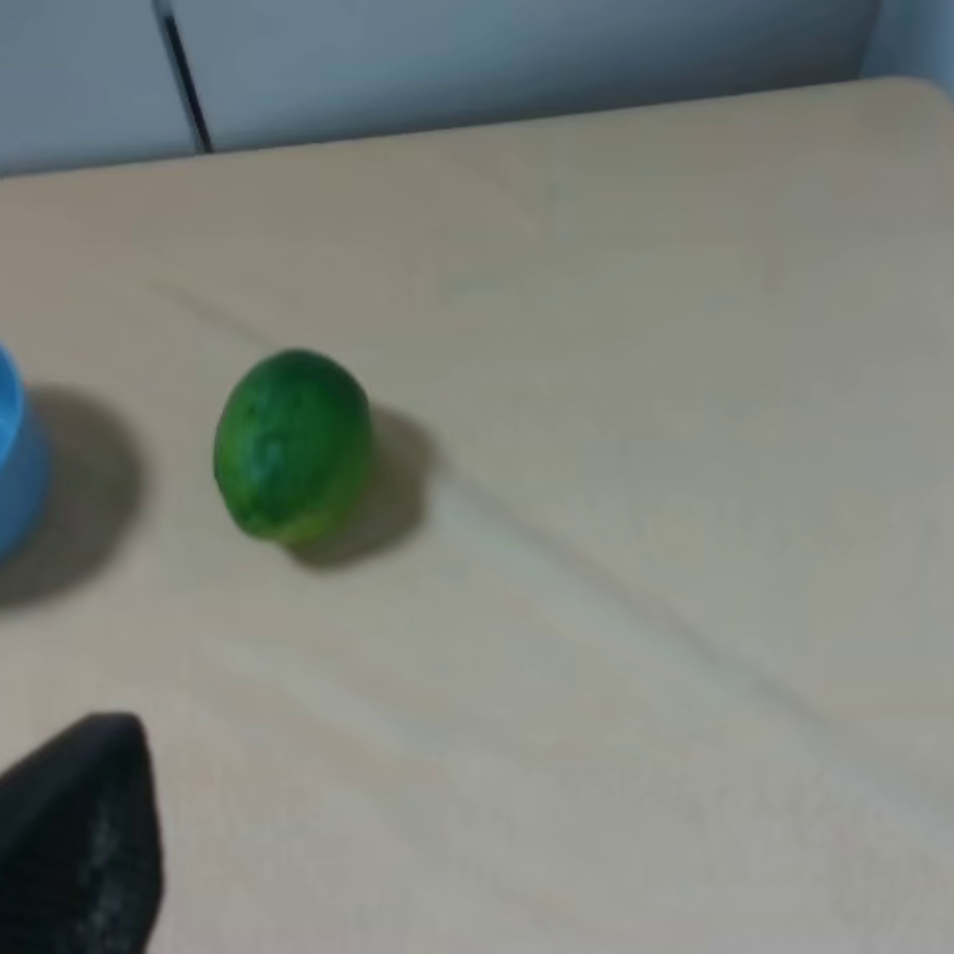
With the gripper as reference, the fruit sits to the left.
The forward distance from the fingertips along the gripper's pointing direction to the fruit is thirty-five centimetres.
